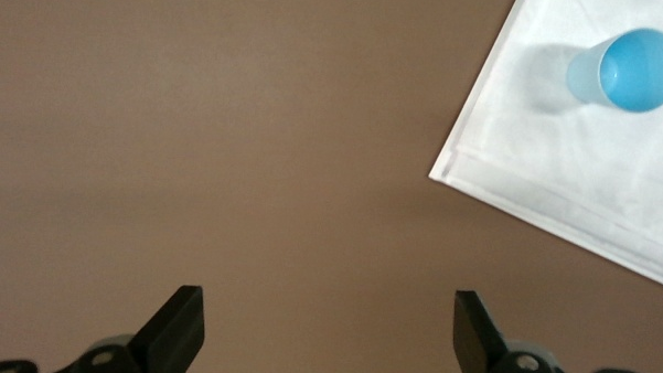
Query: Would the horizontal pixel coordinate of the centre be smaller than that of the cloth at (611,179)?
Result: yes
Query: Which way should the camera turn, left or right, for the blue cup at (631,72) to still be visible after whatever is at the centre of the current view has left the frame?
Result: right
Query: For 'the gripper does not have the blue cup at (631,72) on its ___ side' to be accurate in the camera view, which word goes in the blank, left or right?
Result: left
